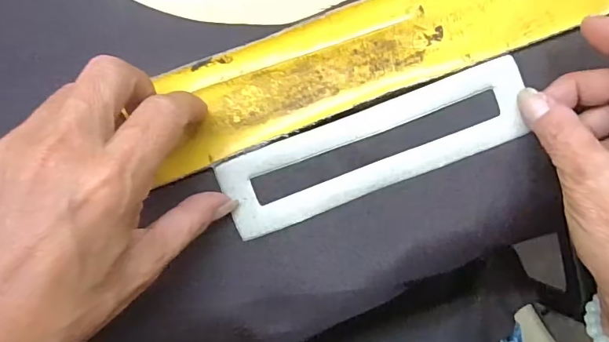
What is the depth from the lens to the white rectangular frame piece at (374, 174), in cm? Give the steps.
Edge pixels: (228, 196), (523, 82)
Physical size parallel to the image plane ≈ 15.6 cm
Apparent size = √((523 − 228)² + (196 − 82)²) = 316 px
Focal length ≈ 460 px
Distance from the camera = focal length × physical size ÷ apparent size = 460 × 15.6 ÷ 316 = 22.7 cm
